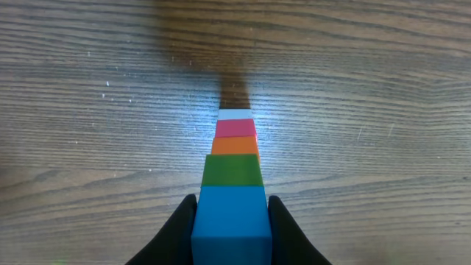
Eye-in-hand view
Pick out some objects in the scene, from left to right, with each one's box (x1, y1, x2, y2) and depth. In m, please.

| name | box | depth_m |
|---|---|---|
| green block | [202, 154, 263, 186] | 0.103 |
| orange block | [211, 136, 260, 162] | 0.125 |
| pink block | [216, 119, 257, 138] | 0.151 |
| light blue block | [218, 109, 252, 120] | 0.180 |

